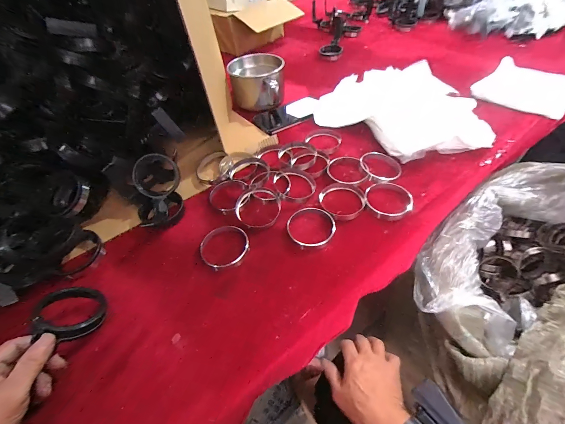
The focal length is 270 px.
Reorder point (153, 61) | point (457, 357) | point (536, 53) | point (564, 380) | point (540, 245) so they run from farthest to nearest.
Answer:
point (536, 53)
point (540, 245)
point (153, 61)
point (457, 357)
point (564, 380)

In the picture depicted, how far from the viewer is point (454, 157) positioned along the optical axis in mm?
487

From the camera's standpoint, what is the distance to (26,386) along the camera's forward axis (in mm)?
247

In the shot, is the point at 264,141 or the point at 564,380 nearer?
the point at 564,380

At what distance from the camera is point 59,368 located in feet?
0.97

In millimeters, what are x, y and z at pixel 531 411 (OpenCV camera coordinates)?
(310, 248, 335)

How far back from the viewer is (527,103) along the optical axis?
57.1 cm

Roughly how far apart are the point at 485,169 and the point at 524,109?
0.23m

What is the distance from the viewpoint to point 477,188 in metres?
0.51

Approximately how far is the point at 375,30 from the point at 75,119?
1041 mm

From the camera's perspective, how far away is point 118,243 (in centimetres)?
42.4

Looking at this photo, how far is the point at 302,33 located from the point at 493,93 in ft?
2.36

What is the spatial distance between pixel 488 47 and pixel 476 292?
75.8 centimetres

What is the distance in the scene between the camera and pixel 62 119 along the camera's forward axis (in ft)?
1.00

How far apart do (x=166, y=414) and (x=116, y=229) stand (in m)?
0.33

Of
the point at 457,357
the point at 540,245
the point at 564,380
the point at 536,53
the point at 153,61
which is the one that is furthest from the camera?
the point at 536,53

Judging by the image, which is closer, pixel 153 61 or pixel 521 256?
pixel 153 61

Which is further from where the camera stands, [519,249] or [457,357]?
[519,249]

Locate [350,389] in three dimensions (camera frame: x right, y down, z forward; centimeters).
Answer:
(9.0, 23.2, 35.2)

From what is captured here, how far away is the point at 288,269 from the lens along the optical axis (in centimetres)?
40.5

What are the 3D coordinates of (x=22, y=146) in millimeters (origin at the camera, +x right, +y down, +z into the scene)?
(-223, -56, 230)

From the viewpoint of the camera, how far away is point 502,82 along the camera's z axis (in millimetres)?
617

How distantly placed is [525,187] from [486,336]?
0.32 metres
